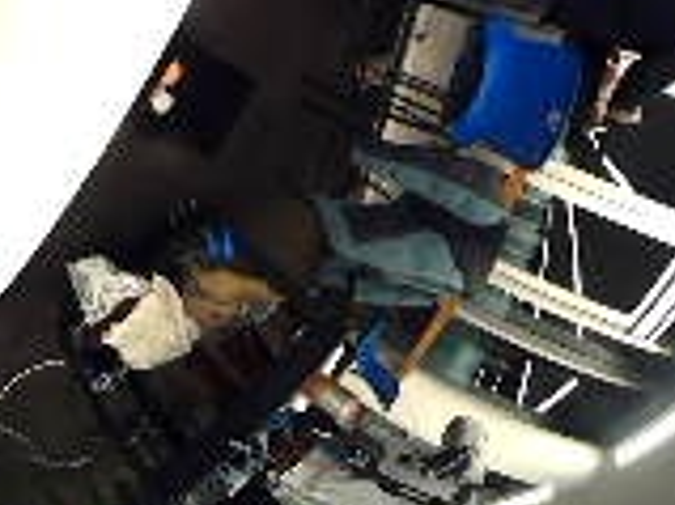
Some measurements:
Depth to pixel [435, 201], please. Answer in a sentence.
In camera coordinates, pixel [435, 201] has a depth of 115.5 cm.
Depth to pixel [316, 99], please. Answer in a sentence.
In camera coordinates, pixel [316, 99] has a depth of 149.2 cm.
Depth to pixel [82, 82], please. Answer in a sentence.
In camera coordinates, pixel [82, 82] has a depth of 18.4 cm.
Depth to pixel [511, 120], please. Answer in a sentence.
In camera coordinates, pixel [511, 120] has a depth of 90.7 cm.
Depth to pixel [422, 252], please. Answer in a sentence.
In camera coordinates, pixel [422, 252] has a depth of 115.0 cm.
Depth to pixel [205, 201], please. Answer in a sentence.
In camera coordinates, pixel [205, 201] has a depth of 134.8 cm.
